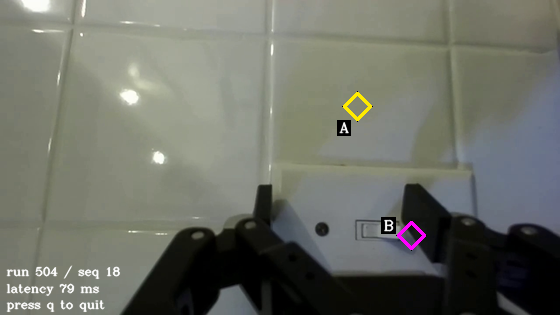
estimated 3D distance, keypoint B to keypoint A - 7.8 cm
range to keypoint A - 18.8 cm
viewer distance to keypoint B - 17.1 cm
